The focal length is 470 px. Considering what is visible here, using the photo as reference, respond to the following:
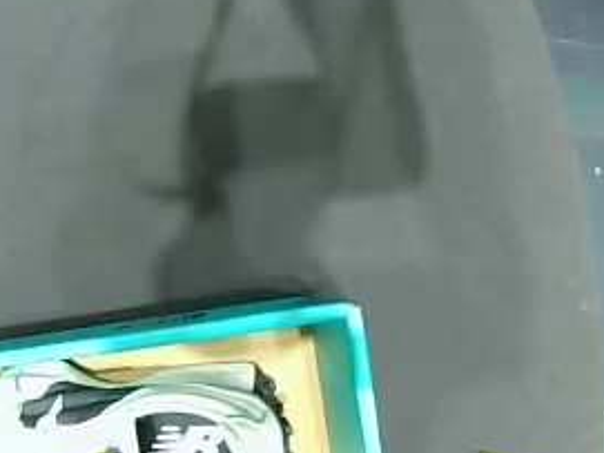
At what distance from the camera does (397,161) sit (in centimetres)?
38.6

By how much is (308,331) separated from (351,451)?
114mm

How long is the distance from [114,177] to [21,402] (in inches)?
7.35

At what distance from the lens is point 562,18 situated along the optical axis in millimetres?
1279

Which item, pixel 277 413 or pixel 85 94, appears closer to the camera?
pixel 277 413

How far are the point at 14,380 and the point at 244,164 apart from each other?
0.786ft

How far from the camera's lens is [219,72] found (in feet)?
1.243

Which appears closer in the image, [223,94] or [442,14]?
[223,94]

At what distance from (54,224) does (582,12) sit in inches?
66.02

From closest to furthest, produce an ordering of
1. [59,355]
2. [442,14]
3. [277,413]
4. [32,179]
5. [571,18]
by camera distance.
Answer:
[59,355] < [277,413] < [32,179] < [442,14] < [571,18]

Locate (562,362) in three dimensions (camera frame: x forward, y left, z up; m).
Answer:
(0.384, -0.247, -0.122)

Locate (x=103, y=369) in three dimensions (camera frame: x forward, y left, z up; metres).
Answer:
(0.333, 0.156, -0.107)

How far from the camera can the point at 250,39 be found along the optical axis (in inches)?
15.17

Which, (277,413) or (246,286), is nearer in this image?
(277,413)

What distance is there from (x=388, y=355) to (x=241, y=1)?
332mm

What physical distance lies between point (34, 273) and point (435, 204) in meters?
0.337

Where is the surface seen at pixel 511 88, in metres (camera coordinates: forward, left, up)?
(0.410, -0.198, 0.138)

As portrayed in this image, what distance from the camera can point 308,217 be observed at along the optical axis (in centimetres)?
37.1

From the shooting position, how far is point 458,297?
1.238 feet

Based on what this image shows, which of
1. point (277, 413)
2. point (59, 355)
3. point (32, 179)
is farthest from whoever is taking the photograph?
point (32, 179)

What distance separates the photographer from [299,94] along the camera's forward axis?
38.4 cm

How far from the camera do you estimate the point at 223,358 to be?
1.134 ft

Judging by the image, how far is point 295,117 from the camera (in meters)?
0.381
